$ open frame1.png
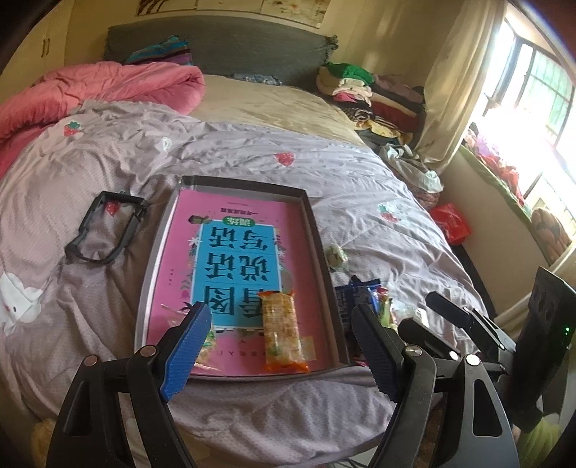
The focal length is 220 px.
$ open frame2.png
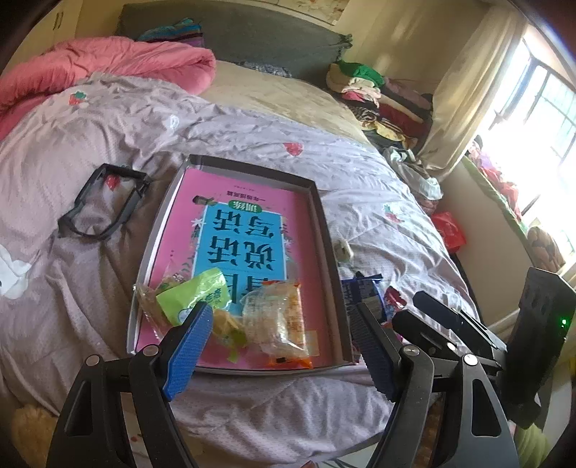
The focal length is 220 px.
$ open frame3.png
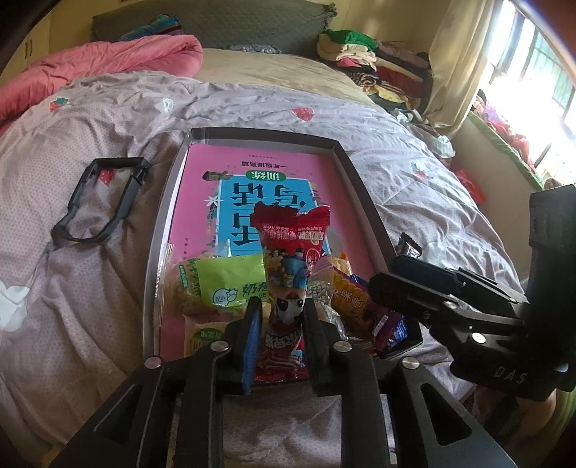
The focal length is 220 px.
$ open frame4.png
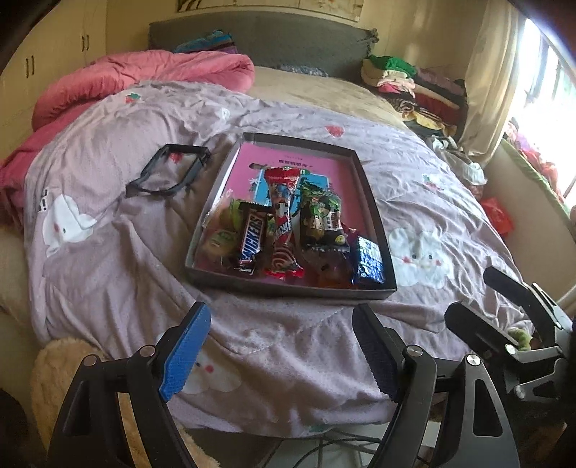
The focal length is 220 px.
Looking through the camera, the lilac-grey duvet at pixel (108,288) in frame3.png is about 6.2 inches away.
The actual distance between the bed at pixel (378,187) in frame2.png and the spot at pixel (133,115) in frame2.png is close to 24.3 inches.
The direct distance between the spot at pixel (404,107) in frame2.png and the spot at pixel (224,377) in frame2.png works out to 81.6 inches.
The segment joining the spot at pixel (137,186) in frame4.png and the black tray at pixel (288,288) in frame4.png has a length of 11.7 inches.
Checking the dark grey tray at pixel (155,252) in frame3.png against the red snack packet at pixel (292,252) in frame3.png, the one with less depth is the red snack packet.
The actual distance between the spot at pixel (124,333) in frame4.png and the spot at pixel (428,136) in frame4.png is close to 78.6 inches.
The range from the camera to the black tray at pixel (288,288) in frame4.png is 8.4 inches.
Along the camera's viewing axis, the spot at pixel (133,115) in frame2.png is 12.3 inches out.
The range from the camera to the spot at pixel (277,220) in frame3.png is 4.1 inches.
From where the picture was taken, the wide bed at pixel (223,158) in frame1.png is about 18.3 inches away.
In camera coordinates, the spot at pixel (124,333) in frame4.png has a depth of 7.1 inches.
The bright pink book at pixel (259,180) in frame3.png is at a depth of 10.5 inches.
